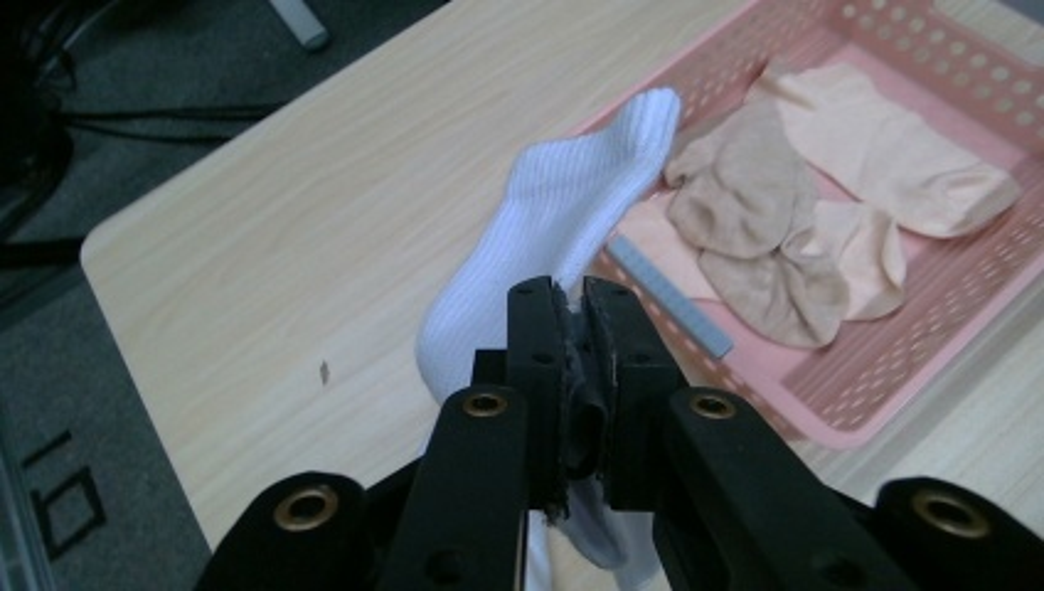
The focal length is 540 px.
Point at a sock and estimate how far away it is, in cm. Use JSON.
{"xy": [865, 141], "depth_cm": 37.0}
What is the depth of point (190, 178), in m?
0.425
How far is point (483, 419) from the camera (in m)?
0.069
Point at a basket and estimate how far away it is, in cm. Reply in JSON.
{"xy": [828, 392], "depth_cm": 31.3}
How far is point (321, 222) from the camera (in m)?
0.397
